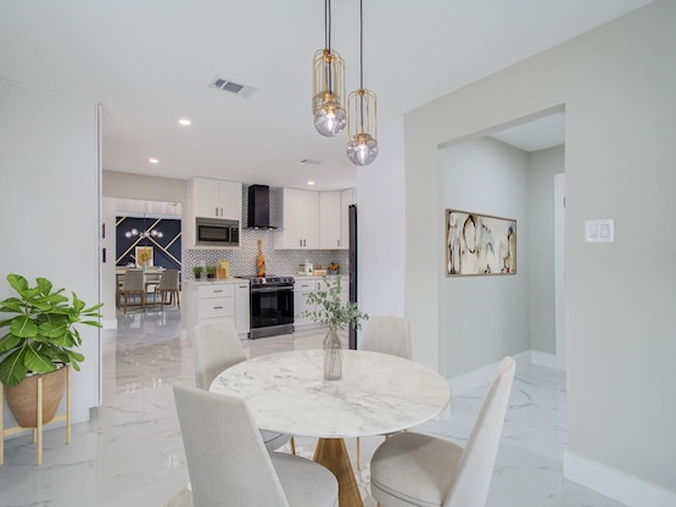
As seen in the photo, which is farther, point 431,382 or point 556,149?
point 556,149

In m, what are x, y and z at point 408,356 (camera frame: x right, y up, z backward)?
(0.42, -0.63, -2.26)

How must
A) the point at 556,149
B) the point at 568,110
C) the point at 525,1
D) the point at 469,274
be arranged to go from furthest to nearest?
the point at 556,149
the point at 469,274
the point at 568,110
the point at 525,1

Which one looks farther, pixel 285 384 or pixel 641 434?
pixel 641 434

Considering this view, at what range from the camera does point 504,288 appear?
13.3 ft

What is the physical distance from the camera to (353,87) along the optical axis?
8.78 ft

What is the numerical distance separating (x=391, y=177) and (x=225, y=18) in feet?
6.16

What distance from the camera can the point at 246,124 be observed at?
11.1 feet

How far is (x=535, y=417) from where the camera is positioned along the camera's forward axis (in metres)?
2.96

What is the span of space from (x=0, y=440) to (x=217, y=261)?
4.13 metres

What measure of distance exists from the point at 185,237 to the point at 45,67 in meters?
3.59

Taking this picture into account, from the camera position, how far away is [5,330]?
2.45 metres

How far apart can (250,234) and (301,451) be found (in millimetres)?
4590

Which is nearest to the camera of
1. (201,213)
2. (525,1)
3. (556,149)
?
(525,1)

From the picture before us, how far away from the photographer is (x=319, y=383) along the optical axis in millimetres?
1570

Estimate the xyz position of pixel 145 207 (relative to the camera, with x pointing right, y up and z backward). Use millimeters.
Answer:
(-5301, 1257, -9809)

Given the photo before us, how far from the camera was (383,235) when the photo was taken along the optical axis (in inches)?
134

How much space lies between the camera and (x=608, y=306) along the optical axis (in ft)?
6.76

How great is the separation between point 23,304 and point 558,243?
193 inches

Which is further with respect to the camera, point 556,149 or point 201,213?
point 201,213

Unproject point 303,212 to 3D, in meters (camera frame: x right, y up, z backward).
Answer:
(-0.63, 0.74, -6.62)

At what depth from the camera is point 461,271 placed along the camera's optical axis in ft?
11.4

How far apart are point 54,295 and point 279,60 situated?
2.07 metres
